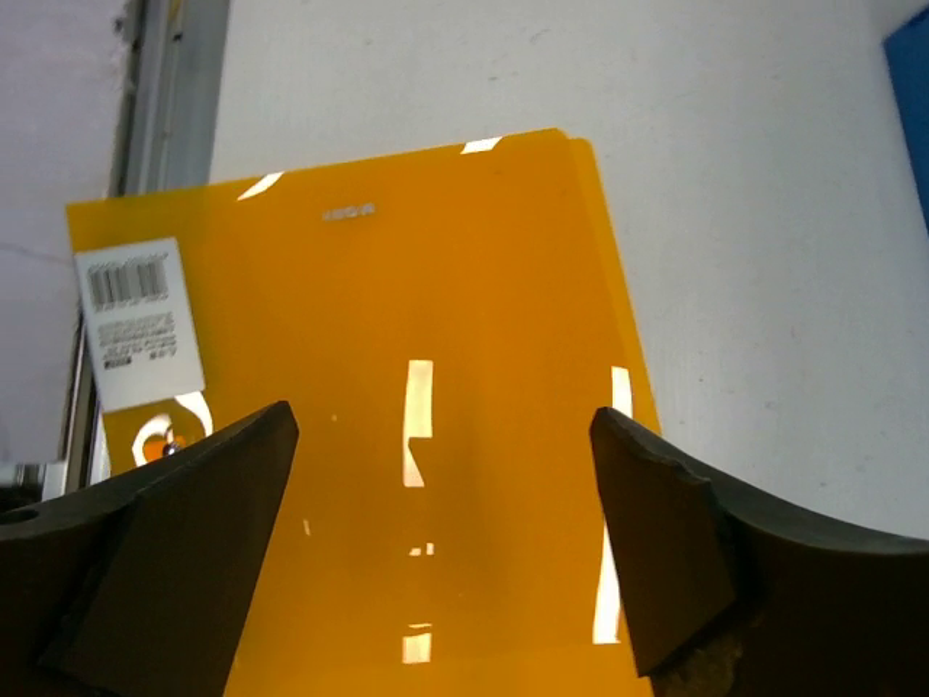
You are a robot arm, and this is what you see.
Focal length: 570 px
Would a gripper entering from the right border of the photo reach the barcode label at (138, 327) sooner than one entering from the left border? No
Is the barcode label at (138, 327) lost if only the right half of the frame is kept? Yes
